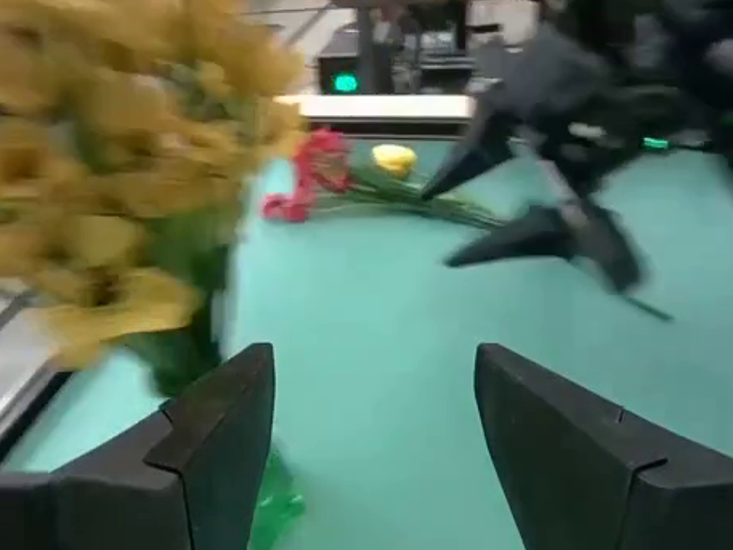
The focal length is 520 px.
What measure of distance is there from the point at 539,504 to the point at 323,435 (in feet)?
0.896

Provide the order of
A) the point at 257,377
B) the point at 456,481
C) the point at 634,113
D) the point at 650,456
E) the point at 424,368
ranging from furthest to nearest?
the point at 424,368 > the point at 456,481 > the point at 634,113 > the point at 257,377 > the point at 650,456

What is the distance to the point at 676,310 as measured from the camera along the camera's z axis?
396 mm

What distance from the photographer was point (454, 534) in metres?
0.284

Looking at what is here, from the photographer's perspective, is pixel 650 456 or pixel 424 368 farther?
pixel 424 368

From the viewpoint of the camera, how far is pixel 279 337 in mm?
409

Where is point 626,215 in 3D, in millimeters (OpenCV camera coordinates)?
(236, -54, 488)

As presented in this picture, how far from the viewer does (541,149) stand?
298 mm

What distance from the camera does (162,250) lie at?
0.119 meters

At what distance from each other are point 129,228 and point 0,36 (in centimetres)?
4.2

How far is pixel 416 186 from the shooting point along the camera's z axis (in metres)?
0.549

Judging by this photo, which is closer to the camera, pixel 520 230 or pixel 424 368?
pixel 520 230

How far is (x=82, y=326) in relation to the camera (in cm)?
10.4

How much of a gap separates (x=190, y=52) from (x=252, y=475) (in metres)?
0.104

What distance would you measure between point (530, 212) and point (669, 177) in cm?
30.7

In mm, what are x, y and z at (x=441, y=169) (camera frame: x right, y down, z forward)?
(53, -75, 376)

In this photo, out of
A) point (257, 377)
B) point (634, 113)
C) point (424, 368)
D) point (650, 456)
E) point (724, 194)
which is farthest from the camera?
point (724, 194)

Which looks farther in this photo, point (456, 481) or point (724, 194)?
point (724, 194)

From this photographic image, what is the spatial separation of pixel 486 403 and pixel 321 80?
215.6 cm

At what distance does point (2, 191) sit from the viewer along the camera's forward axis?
0.103m

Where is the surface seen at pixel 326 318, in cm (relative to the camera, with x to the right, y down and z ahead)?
(-3.3, 3.5, 42.0)

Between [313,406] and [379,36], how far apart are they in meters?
1.670

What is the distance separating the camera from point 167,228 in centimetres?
11.9
